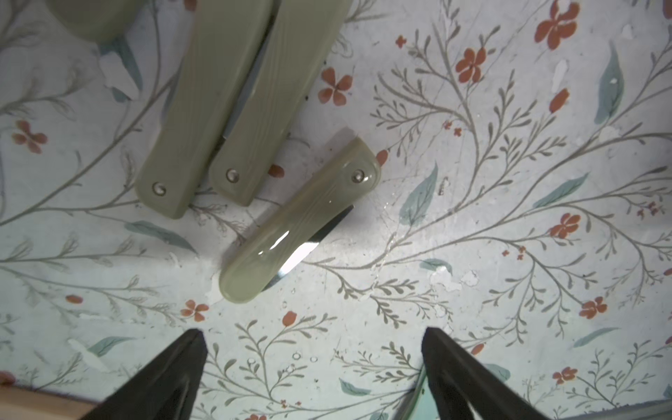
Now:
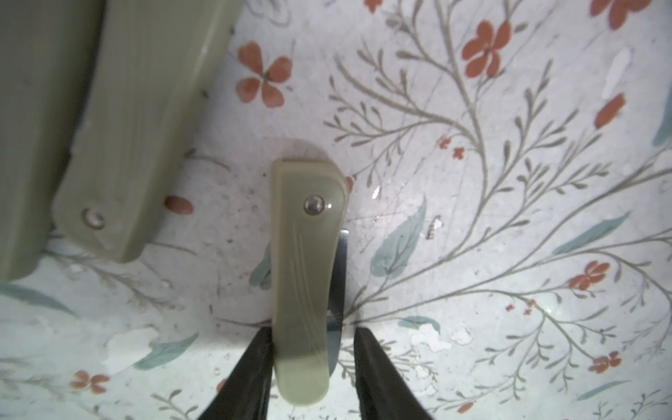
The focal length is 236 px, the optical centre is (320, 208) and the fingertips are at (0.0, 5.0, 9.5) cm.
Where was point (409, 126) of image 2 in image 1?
[424, 114]
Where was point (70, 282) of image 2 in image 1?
[198, 227]
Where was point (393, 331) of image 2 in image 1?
[416, 272]
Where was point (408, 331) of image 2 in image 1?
[428, 272]
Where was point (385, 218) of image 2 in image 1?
[409, 179]
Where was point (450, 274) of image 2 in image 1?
[457, 223]
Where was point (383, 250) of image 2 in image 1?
[408, 203]
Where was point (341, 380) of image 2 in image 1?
[376, 316]
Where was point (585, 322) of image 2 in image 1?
[568, 267]
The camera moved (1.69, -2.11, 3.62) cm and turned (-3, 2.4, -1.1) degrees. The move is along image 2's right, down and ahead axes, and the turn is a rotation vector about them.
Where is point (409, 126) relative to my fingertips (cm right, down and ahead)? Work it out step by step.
Match in image 1: (424, 114)
Lens distortion: small, but non-square pixels can throw off triangulation
Depth by eye ≈ 6.6 cm
Right of the camera = (x - centre x) × depth / focal length = (409 - 320) × 6.6 / 236 = 2.5 cm
Down from the camera = (y - centre y) × depth / focal length = (126 - 208) × 6.6 / 236 = -2.3 cm
Offset = (right, down, depth) - fingertips = (2.5, -2.3, 6.6) - (0.0, 5.0, 9.5) = (2.5, -7.3, -2.9) cm
Between the fingers? no
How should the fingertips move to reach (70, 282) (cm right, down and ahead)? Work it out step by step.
Match in image 1: (198, 227)
Lens distortion: small
With the camera's turn undone = (198, 227) rotated by (3, -2.4, 1.1) degrees = (185, 212)
Shift in x = 185 - 70 = 115 px
Pixels from centre = 185 - 320 = -135 px
Depth = (focal length × move right - pixels from centre × move ahead) / shift = (236 × 1.69 - (-135) × 3.62) / 115 = (398.84 - (-488.7)) / 115 = 887.54 / 115 = 7.7 cm
Right of the camera = (x - centre x) × depth / focal length = (70 - 320) × 7.7 / 236 = -8.2 cm
Down from the camera = (y - centre y) × depth / focal length = (282 - 208) × 7.7 / 236 = 2.4 cm
Offset = (right, down, depth) - fingertips = (-8.2, 2.4, 7.7) - (0.0, 5.0, 9.5) = (-8.2, -2.6, -1.8) cm
Between the fingers? no
